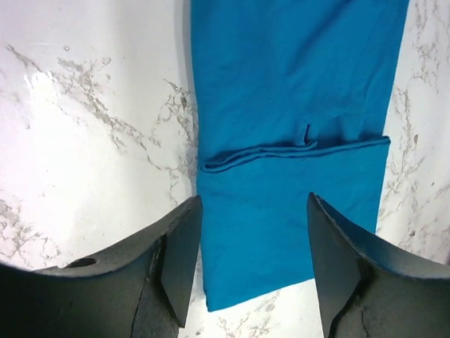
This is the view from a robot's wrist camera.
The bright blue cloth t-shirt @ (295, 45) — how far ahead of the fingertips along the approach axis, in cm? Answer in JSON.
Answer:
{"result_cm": 16.9}
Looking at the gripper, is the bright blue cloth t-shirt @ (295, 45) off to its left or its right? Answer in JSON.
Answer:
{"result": "right"}
